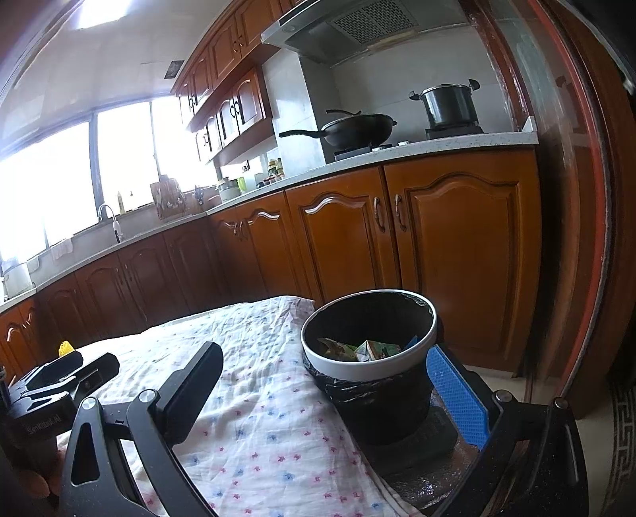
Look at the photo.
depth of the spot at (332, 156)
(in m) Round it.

1.14

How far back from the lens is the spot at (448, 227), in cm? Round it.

60

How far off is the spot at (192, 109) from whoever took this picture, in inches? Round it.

60

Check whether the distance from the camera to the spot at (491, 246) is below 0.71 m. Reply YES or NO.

YES

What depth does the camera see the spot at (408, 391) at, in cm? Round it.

26

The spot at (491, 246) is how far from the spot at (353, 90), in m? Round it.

1.15

